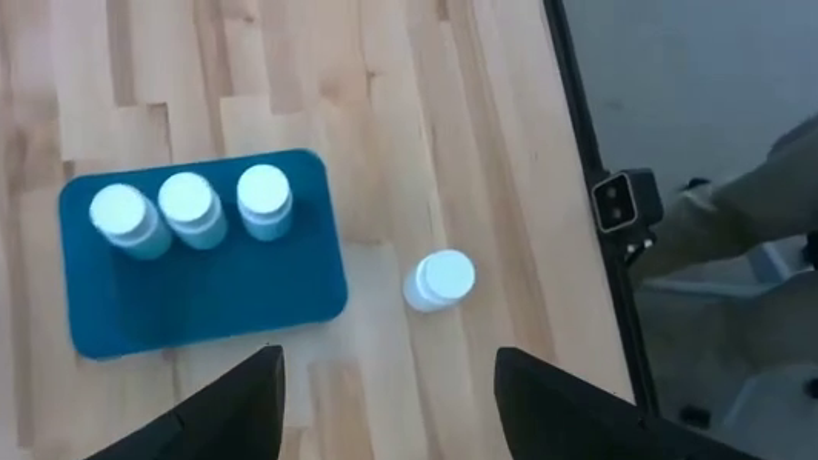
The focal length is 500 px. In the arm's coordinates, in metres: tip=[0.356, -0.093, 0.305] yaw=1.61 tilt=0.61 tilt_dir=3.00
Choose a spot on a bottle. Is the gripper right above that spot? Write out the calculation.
Bottle: pixel (191, 206)
Where the gripper would land: (316, 399)
Offset right in the picture ≈ -0.091 m
Offset up in the picture ≈ 0.126 m
Picture right, in the arm's axes = (cos(yaw), sin(yaw)) = (cos(1.61), sin(1.61)) = (-0.039, 0.999)
Picture up, in the arm's axes = (-sin(yaw), cos(yaw)) = (-0.999, -0.039)
Move = offset right × picture right + offset up × picture up = -0.091 × (-0.039, 0.999) + 0.126 × (-0.999, -0.039) = (-0.122, -0.096) m
New position = tip + move = (0.356, -0.093) + (-0.122, -0.096) = (0.234, -0.189) m
Length of the move = √((-0.122)² + (-0.096)²) = 0.155 m
Lined up (within 0.02 m)? 0.155 ≥ 0.02, so no
